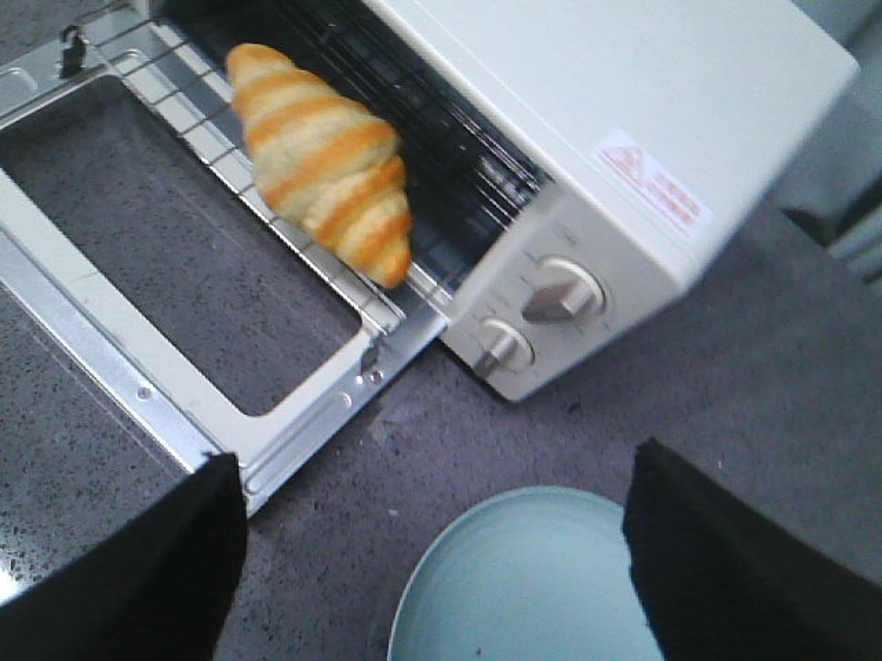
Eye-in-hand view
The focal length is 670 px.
1. Tell me the sideways offset of the pale blue plate at 525,579 relative to the end effector. (Unit: inches) A rough figure will do. Tell me briefly.
2 in to the right, roughly.
2. Tell me whether the jaws would still fall short of the oven at 593,145 once pushed 16 in along their axis.
nope
3. Which way should you move, and how far in each direction, so you point directly at the bread at 328,165 in inches? A rough figure will do. Answer in a sentence.
That's 2 in to the left and 1 in up.
4. Gripper needs to go left or right to reach the oven at 593,145? Tell me briefly.
Right, I think.
